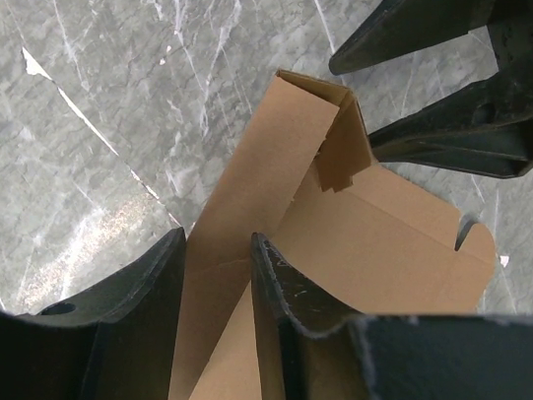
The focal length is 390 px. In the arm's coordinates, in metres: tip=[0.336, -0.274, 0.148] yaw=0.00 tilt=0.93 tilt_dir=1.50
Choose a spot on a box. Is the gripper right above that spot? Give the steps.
Box: at (358, 255)
Going straight down, the gripper lands at: (217, 239)
Gap right in the image ≈ 0.112 m
Gap up in the image ≈ -0.020 m
Image right, in the arm's axes = (cos(yaw), sin(yaw)) = (cos(0.00), sin(0.00)) = (1.000, 0.000)
Image up, in the arm's axes = (-sin(yaw), cos(yaw)) = (0.000, 1.000)
Move = gap right × image right + gap up × image up = 0.112 × (1.000, 0.000) + (-0.020) × (0.000, 1.000) = (0.112, -0.020) m
New position = tip + move = (0.336, -0.274) + (0.112, -0.020) = (0.448, -0.294) m
Length of the move = √(0.112² + (-0.020)²) = 0.114 m
Lined up (within 0.02 m)? 0.114 ≥ 0.02, so no
